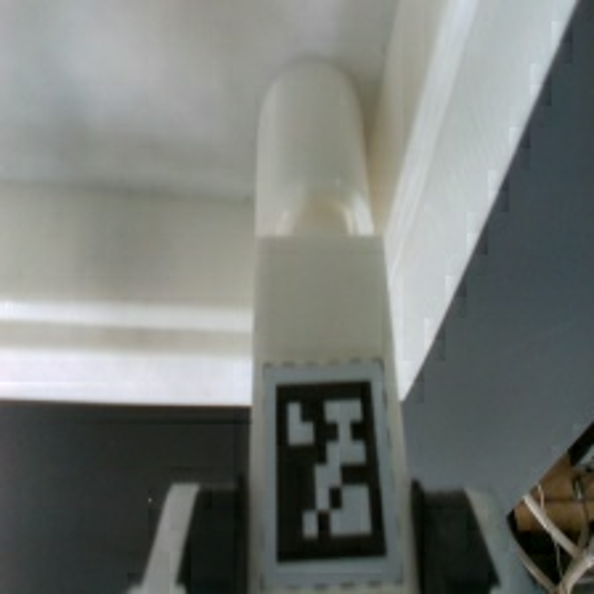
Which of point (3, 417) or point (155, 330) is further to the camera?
point (3, 417)

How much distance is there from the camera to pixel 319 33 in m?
0.12

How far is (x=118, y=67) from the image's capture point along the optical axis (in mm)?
121

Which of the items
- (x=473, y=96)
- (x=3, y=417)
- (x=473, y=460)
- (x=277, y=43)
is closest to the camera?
(x=473, y=96)

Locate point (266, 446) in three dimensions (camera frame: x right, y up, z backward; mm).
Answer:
(-6, -16, -76)

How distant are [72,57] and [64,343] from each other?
0.169ft

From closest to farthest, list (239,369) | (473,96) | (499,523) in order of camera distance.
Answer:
(499,523) < (473,96) < (239,369)

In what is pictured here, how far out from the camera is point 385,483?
76mm

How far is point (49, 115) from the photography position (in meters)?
0.13

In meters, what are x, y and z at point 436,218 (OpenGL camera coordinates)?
(0.037, 0.011, -0.115)

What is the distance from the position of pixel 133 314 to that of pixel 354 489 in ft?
0.28

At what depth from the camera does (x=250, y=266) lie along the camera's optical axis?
14.4 centimetres

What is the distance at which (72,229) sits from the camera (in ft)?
0.45

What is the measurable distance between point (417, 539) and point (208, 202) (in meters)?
0.10

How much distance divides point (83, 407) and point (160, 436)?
1.56 inches

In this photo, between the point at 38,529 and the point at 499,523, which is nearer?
the point at 499,523

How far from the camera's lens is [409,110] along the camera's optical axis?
101 millimetres

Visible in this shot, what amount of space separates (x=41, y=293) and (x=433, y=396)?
18.4 cm

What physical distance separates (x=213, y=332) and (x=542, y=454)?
0.777 feet

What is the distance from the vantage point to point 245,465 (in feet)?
0.85

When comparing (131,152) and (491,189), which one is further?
(131,152)

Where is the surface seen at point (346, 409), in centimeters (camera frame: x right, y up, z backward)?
(0.8, -1.2, -7.8)

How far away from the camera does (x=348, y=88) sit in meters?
0.13
